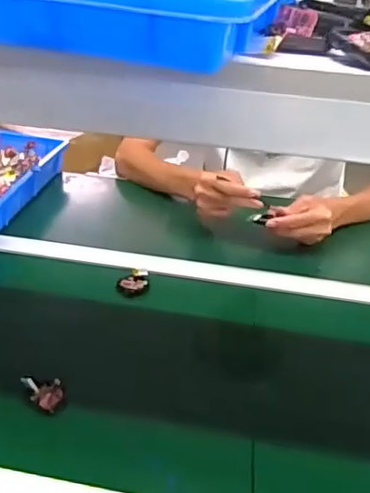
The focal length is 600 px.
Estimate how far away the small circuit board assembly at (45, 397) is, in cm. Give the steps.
Endpoints: (23, 386), (63, 386)
Actual size ≈ 4.6 cm
Size in the image = 63 - 23 = 40 px
Distance = focal length * actual size / size in the image = 600 * 4.6 / 40 = 69.0 cm
